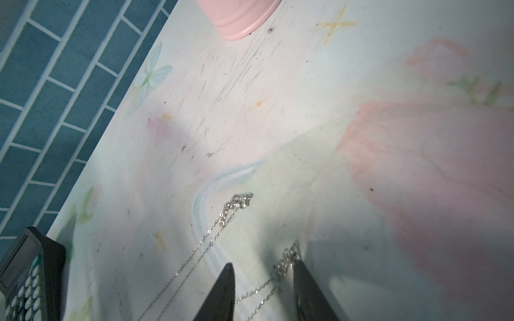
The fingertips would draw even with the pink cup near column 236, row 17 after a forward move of 144 millimeters.
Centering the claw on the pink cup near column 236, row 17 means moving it 23 millimeters left and 129 millimeters up.
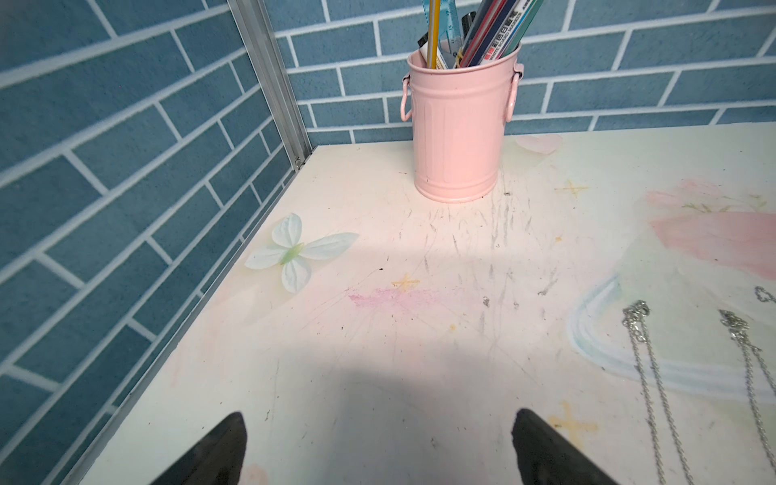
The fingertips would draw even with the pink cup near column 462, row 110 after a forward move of 192 millimeters.
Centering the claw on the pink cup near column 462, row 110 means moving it 69 millimeters right and 90 millimeters up.
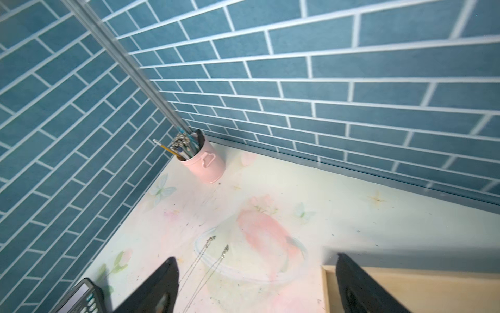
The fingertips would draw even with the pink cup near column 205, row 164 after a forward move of 360 millimeters.
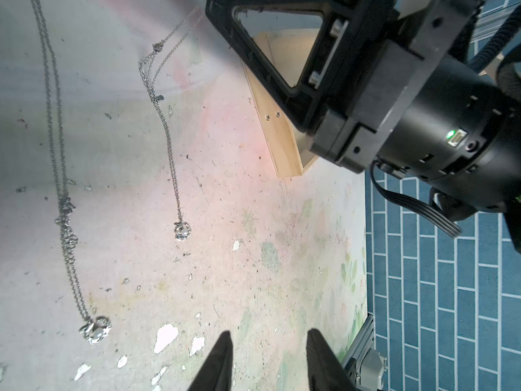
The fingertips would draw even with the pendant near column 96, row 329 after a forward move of 32 millimeters.
